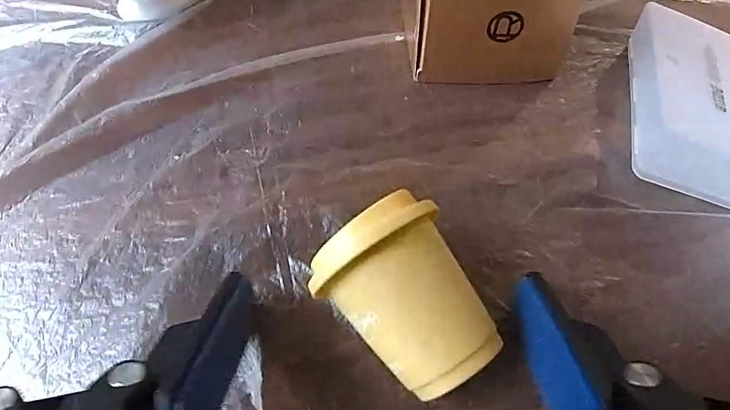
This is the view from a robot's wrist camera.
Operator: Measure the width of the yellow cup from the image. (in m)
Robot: 0.028 metres
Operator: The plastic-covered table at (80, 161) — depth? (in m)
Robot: 0.142 metres
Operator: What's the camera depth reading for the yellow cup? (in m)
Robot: 0.095 metres
